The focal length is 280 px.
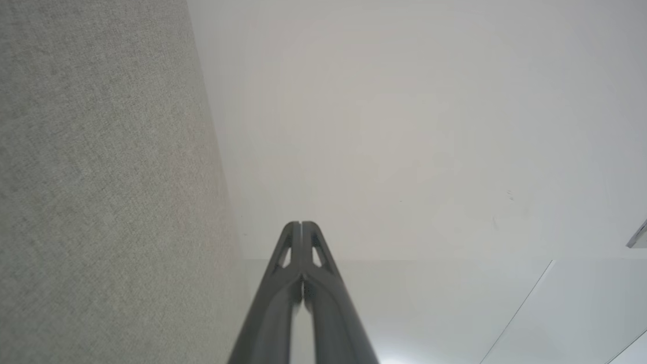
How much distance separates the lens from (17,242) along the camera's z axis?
116mm

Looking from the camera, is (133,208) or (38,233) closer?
(38,233)

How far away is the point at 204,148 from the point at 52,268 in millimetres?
220

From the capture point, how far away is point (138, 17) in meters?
0.208

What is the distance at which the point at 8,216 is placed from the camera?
112 millimetres

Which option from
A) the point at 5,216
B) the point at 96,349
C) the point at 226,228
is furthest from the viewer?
the point at 226,228

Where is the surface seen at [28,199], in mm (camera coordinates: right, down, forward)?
(-139, 8, 121)

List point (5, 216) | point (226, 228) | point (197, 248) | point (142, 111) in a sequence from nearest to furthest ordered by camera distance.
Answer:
point (5, 216) → point (142, 111) → point (197, 248) → point (226, 228)

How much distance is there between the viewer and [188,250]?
0.283 meters

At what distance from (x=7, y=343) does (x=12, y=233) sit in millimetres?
50

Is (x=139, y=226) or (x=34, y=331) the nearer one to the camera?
(x=34, y=331)

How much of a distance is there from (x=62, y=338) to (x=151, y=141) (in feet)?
0.473

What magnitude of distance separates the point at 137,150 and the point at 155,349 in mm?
165

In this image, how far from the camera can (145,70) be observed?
0.216 metres

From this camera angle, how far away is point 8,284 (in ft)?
0.368

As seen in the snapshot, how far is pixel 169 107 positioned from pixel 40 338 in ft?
0.639

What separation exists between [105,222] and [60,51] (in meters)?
0.101

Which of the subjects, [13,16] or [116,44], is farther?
[116,44]

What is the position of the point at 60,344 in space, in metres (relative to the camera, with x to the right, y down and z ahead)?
(-0.142, 0.088, 0.138)

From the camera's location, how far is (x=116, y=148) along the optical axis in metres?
0.179

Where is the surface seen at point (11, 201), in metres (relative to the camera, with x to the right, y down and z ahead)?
(-0.140, 0.009, 0.113)

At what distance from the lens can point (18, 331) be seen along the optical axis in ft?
0.381

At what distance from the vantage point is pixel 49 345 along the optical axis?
0.132m
